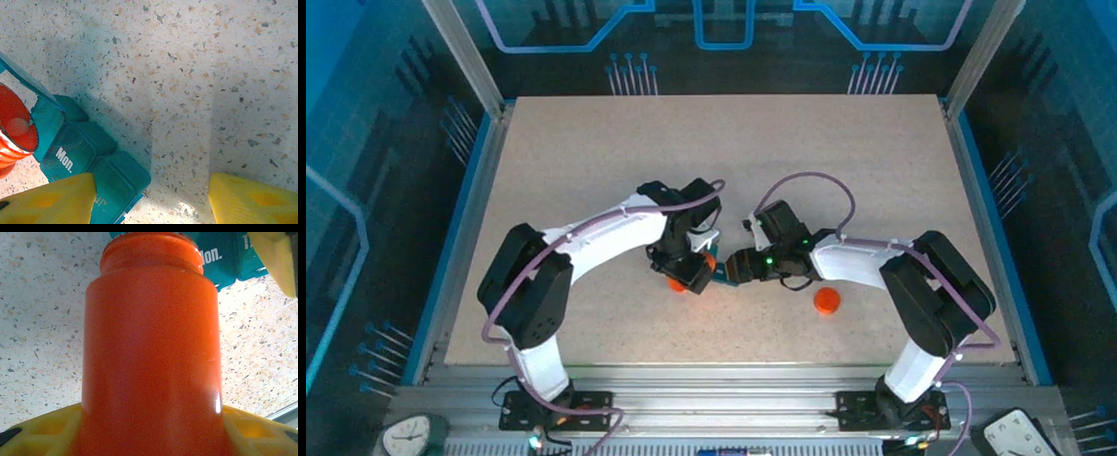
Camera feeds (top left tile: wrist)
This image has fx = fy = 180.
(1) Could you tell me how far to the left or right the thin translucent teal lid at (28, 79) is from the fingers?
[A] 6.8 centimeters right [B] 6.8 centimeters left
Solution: [B]
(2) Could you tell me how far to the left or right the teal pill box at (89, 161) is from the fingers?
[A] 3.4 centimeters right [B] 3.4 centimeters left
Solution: [B]
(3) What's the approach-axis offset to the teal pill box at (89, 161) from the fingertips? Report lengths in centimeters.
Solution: 0.7 centimeters
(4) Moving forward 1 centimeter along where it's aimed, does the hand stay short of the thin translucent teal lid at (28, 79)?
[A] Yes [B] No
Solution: [A]
